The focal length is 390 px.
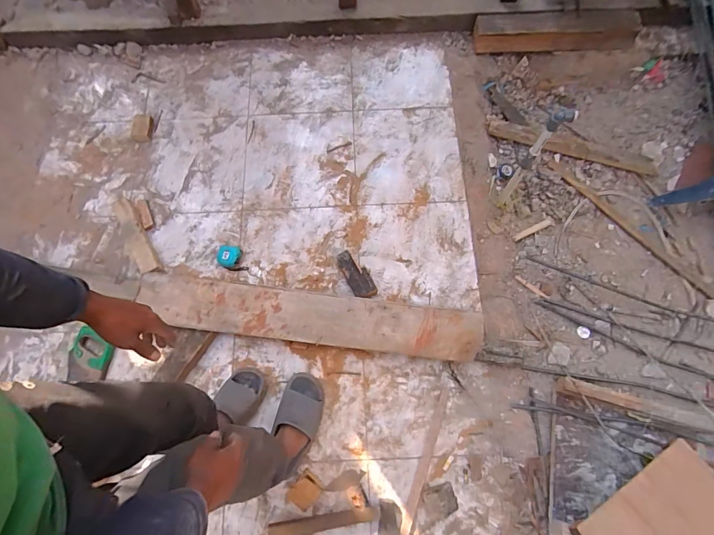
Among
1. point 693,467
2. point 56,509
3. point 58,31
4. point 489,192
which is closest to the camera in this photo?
point 56,509

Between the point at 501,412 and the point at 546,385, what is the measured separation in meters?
0.185

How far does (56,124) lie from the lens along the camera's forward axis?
1.532 metres

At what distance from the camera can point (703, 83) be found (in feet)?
4.996

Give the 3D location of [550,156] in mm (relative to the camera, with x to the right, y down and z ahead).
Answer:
(728, -417, 1464)

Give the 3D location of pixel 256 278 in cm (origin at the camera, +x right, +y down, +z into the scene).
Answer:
(-33.6, 3.8, 129.8)

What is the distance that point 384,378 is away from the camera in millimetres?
1179

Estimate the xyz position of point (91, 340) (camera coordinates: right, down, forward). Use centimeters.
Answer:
(-84.2, 23.3, 123.1)

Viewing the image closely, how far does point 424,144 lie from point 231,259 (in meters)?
0.810

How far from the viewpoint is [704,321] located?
125.2cm

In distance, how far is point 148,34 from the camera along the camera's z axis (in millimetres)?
1641

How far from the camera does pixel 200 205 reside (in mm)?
1408

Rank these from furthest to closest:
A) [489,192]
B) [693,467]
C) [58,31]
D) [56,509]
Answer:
1. [58,31]
2. [489,192]
3. [693,467]
4. [56,509]

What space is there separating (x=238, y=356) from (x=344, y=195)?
2.153 ft

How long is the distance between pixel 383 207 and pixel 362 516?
0.942 m

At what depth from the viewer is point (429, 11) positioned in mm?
1540

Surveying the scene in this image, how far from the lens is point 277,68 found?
1647mm

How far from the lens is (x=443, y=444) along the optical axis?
1.119 meters

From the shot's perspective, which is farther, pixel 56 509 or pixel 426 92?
pixel 426 92

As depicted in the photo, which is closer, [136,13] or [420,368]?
[420,368]

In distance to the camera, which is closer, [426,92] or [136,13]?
[426,92]

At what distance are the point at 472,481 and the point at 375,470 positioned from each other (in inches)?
10.76

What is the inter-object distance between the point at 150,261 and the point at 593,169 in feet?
5.290
